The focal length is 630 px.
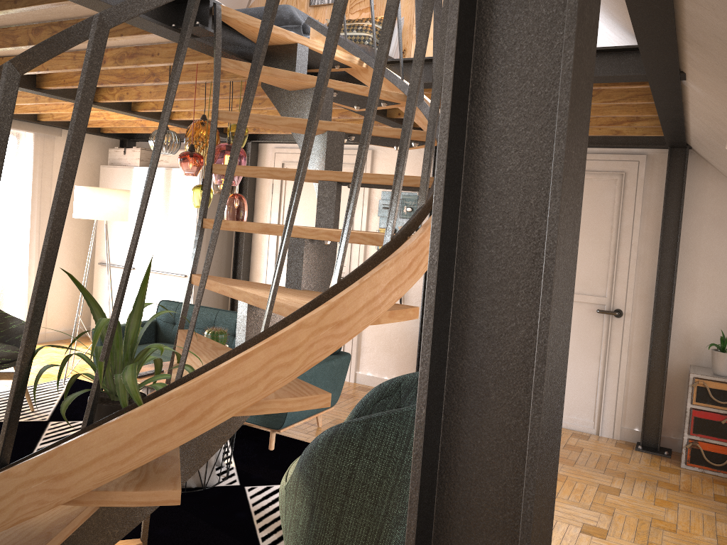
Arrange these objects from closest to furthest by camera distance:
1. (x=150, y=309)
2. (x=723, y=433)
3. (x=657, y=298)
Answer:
1. (x=723, y=433)
2. (x=657, y=298)
3. (x=150, y=309)

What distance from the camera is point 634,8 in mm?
2010

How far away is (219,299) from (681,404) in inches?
178

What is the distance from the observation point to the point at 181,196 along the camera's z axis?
6.55m

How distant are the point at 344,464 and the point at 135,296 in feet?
16.6

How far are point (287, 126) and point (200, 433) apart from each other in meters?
1.47

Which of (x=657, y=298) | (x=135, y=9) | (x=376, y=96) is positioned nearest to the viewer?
(x=135, y=9)

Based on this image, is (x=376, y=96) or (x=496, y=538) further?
(x=376, y=96)

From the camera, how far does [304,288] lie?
2313 mm

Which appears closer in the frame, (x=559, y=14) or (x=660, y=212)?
(x=559, y=14)

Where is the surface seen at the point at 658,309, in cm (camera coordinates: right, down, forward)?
(229, 50, 489)

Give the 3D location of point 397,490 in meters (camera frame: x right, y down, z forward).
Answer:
(0.13, 0.93, 2.39)

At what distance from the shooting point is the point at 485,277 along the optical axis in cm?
73

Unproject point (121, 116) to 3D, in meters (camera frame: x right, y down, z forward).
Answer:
(-2.28, -1.22, 5.93)

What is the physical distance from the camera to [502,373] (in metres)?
0.72

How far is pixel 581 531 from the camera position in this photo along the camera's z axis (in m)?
3.45

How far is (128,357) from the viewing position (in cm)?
180

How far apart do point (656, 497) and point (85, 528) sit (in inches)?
135

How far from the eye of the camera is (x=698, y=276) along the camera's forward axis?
4.84m

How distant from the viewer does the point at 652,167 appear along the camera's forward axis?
4991mm

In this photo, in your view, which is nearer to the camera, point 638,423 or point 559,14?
point 559,14

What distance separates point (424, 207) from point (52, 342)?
6148mm

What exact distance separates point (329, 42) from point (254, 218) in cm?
517
